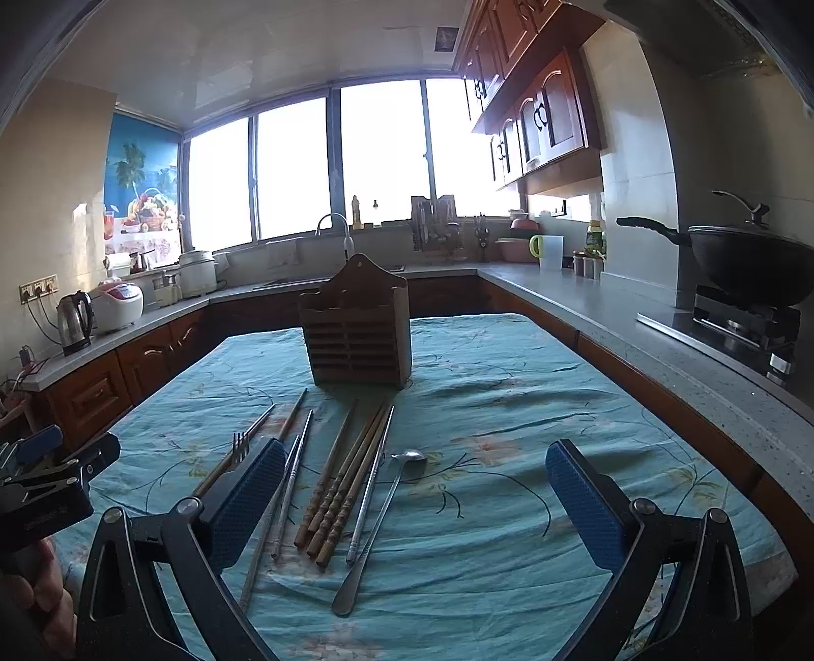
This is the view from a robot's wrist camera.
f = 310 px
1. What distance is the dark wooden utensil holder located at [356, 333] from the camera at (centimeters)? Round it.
42
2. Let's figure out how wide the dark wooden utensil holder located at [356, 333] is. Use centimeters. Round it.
16
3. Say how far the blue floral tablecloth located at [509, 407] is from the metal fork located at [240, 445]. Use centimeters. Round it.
32
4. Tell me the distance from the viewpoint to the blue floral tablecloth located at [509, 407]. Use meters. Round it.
0.36
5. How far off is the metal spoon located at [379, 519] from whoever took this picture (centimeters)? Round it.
21
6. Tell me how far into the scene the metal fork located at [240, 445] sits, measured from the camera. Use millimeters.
306
